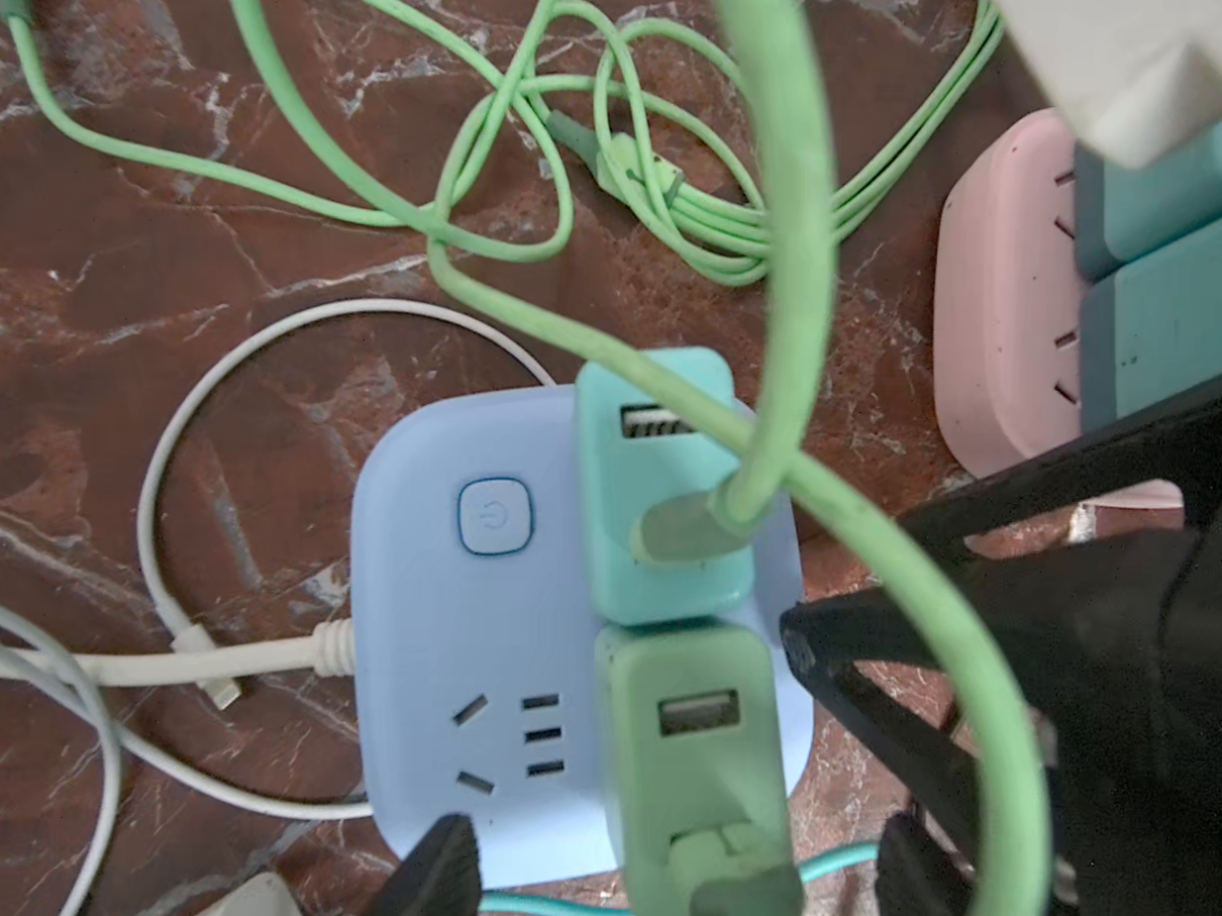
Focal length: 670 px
Prompt: If the arm picks up objects in order from the right of the image to the left, which does it grab first, the green plug or the button at (x=493, y=514)?
Response: The green plug.

Prompt: If objects were handed over in order from the top of the image to the bottom, which of the button at (x=493, y=514) or the green plug would be handed over last?
Response: The green plug.

Prompt: Taking the top-left corner as the origin, which would have the maximum y pixel coordinate, the green plug or the button at (x=493, y=514)?
Response: The green plug.

